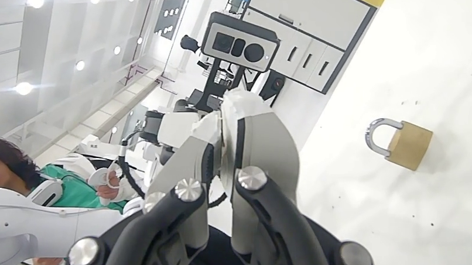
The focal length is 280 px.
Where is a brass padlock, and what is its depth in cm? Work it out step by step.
Position in the image: (410, 143)
Endpoints: (388, 160), (404, 121)
Size in the image = √((404 - 388)² + (160 - 121)²) = 42 px
Real size ≈ 4.3 cm
Distance from the camera = focal length · real size / size in the image = 280 · 4.3 / 42 = 28.7 cm
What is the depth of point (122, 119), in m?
6.124
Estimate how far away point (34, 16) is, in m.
4.069
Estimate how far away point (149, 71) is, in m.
6.543
